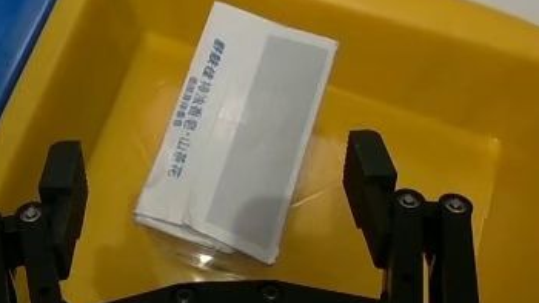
the upright box near column 236, row 133, width
(in cm) Return JSON. Answer: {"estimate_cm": 3.1}
Guess the length of the upright box near column 236, row 133. (in cm) Return JSON. Answer: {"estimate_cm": 5.4}
Range to the upright box near column 236, row 133, in cm? Return JSON. Answer: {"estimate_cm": 13.4}
